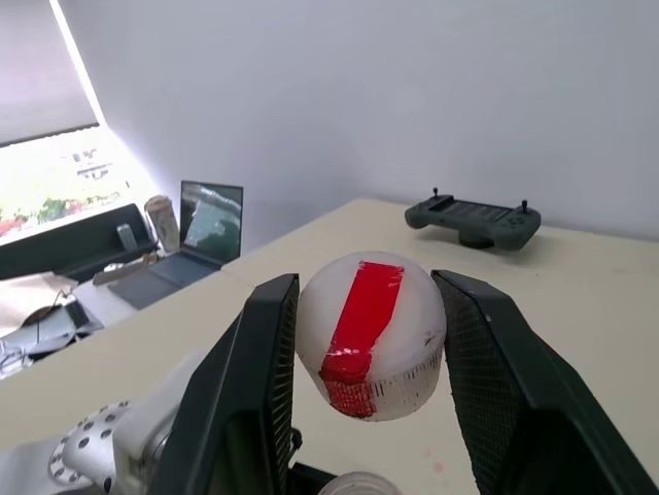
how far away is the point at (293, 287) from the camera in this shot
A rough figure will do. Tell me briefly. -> Roughly 88mm.
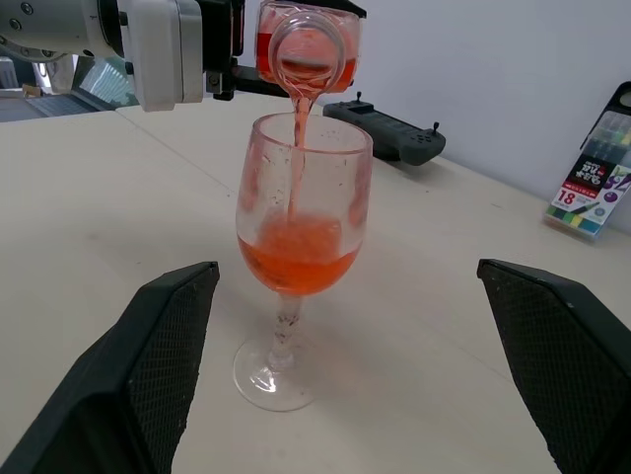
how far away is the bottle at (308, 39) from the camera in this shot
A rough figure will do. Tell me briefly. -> Roughly 173mm.
